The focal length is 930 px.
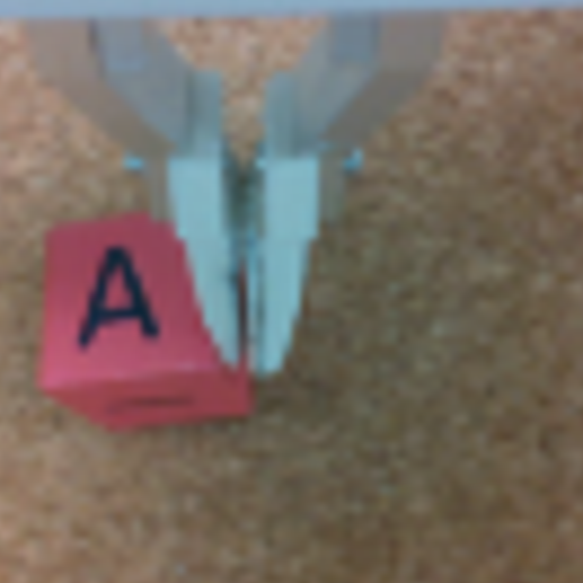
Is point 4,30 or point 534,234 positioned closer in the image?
point 534,234

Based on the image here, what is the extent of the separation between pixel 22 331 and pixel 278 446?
0.067 m

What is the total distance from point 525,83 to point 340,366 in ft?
0.288

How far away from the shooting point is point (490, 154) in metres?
0.230

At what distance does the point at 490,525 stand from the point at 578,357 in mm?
43

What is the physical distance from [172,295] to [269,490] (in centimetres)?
6.9

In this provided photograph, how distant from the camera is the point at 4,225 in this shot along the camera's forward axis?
0.755ft

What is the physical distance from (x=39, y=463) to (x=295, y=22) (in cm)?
13.1

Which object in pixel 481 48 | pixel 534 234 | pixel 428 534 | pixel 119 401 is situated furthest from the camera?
pixel 119 401

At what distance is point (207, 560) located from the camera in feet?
0.647

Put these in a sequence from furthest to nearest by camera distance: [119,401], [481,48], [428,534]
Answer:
[119,401] → [481,48] → [428,534]

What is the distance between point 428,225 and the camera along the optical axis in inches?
8.81

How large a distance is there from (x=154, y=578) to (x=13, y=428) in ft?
0.156

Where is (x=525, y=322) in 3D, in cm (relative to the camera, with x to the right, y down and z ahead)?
(5.3, 0.7, 21.3)

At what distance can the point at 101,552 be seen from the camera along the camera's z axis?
19.9 cm

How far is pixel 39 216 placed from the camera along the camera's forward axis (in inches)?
9.07

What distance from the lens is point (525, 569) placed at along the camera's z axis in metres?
0.192

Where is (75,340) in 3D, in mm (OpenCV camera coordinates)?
(-58, 13, 248)

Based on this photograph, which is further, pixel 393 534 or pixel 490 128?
pixel 490 128

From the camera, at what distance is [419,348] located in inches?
8.35

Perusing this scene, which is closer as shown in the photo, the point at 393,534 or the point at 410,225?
the point at 393,534

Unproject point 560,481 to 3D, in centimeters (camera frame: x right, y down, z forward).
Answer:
(5.7, 4.1, 19.9)

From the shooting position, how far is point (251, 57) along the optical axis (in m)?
0.245
